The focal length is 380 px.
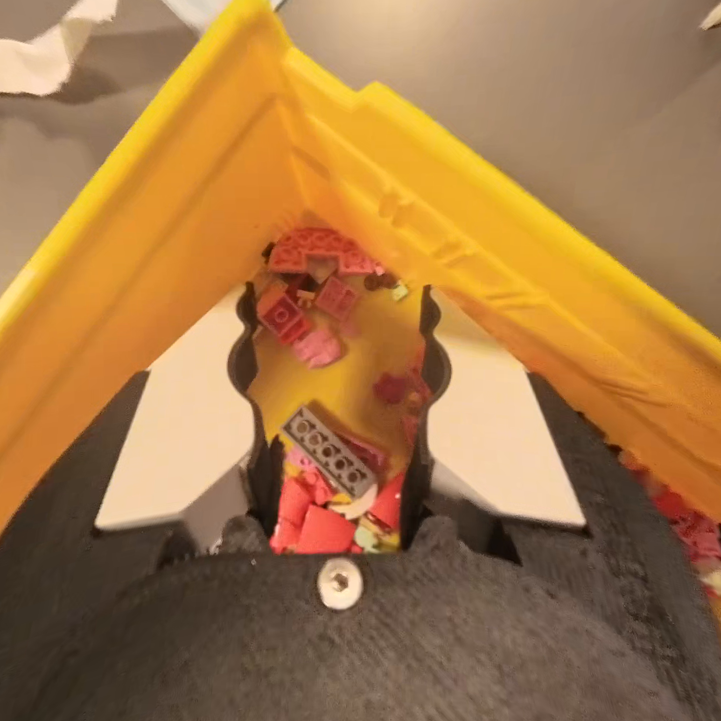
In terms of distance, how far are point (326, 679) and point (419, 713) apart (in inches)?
0.41

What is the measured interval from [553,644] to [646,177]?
8.29 inches

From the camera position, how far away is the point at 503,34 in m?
0.168

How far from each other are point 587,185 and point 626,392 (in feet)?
0.362

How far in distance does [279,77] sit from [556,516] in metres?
0.115

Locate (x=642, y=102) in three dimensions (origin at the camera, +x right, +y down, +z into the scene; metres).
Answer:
(0.134, -0.124, 0.174)

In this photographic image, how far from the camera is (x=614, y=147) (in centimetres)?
17.6

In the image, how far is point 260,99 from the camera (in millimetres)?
94

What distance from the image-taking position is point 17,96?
16.4 cm

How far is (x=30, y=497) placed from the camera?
0.065 metres

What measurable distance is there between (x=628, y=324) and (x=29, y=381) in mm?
152

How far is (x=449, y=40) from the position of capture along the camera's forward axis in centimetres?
16.8

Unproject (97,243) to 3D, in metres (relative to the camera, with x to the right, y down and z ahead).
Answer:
(-0.062, -0.028, 0.084)

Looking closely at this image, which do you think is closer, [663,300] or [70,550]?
[70,550]

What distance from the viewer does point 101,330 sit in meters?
0.107

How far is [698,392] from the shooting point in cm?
9.9

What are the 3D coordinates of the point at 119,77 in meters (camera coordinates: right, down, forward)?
(-0.118, -0.139, 0.165)

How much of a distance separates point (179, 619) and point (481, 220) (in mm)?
95

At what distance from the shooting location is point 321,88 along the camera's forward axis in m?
0.084

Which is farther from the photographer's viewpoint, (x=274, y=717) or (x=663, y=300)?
(x=663, y=300)
